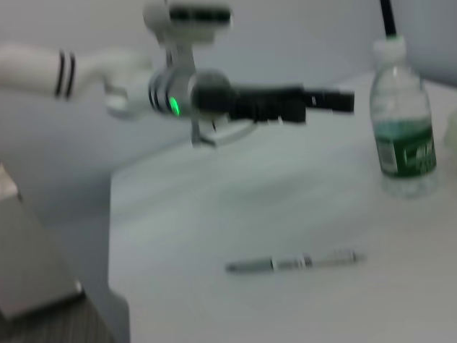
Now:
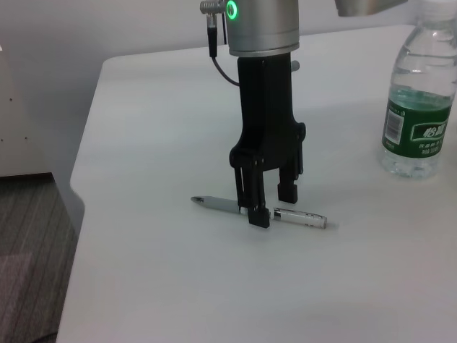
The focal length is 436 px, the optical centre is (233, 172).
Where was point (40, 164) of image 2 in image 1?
[66, 287]
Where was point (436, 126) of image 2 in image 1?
[424, 144]
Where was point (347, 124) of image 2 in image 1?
[346, 166]
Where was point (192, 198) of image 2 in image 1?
[227, 268]
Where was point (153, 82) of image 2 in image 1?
[162, 177]
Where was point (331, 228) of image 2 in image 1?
[360, 259]
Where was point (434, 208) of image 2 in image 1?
[447, 217]
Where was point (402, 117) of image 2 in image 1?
[392, 146]
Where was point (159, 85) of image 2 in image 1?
[168, 178]
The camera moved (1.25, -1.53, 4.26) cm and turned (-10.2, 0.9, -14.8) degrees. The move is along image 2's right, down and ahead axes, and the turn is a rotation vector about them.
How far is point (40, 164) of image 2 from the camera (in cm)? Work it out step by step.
Same point in image 1: (66, 287)
Lens distortion: small
With the camera's turn undone = (66, 287) rotated by (10.2, -0.9, 14.8) degrees = (48, 162)
Parallax in x = 48 − 40 = 8 px, too small to triangulate
Depth by eye ≈ 181.3 cm
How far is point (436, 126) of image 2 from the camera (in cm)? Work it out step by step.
Same point in image 1: (424, 144)
Lens distortion: small
With the camera's turn undone = (424, 144) rotated by (10.2, -0.9, 14.8) degrees = (430, 116)
Parallax in y = 116 − 126 = -10 px
Pixels from centre = 116 − 172 = -56 px
Depth = (focal length × move down − pixels from centre × move ahead) / parallax = (436 × (-1.53) − (-56) × 4.26) / (-10) = (-667.08 − (-238.56)) / (-10) = -428.52 / (-10) = 42.9 cm
